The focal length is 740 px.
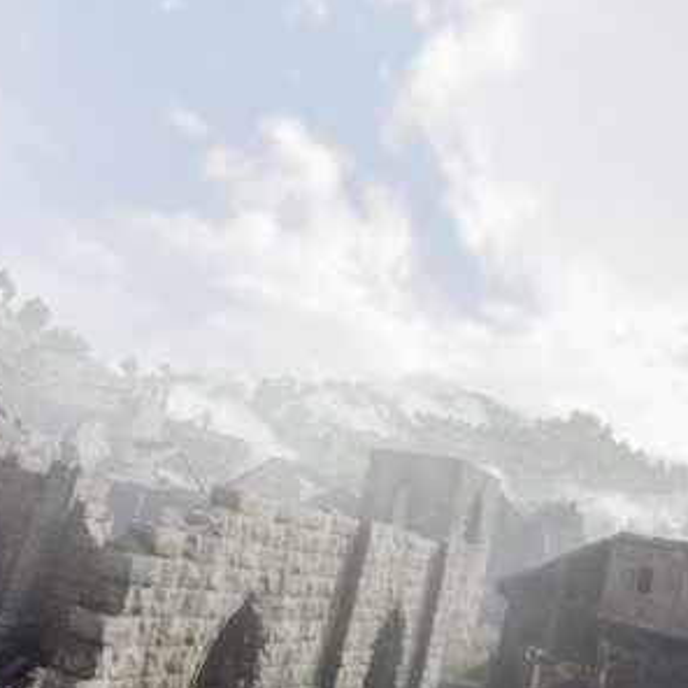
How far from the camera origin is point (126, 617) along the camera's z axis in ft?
40.2

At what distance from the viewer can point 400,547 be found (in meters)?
20.1

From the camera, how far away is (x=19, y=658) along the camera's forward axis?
20.8m

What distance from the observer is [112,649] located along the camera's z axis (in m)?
12.0

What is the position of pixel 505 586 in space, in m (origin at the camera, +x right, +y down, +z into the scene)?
(7.37, 10.98, 32.01)

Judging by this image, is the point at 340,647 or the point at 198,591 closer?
the point at 198,591

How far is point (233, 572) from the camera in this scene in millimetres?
14356

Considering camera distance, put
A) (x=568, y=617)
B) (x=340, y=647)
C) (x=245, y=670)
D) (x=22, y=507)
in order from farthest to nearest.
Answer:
(x=568, y=617), (x=22, y=507), (x=340, y=647), (x=245, y=670)

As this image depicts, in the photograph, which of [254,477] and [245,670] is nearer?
[245,670]

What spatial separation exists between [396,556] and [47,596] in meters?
10.4

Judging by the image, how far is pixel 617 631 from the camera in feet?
88.5

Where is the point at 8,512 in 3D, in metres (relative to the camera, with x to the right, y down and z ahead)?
(-10.13, 5.39, 24.68)

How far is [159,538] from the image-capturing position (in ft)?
41.6

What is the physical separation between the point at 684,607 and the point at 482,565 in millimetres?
19366

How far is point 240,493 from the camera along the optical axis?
14.4 meters

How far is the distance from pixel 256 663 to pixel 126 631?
3914 mm

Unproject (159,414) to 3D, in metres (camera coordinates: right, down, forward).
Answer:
(-18.36, 7.86, 80.67)

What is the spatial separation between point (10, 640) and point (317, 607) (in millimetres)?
10344

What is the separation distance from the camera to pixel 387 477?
42.4 metres

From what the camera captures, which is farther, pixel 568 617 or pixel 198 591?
pixel 568 617

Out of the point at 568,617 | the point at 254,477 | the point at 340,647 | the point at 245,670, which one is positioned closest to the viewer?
the point at 245,670

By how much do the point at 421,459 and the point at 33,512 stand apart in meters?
22.6

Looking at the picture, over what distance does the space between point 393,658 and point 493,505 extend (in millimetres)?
24643
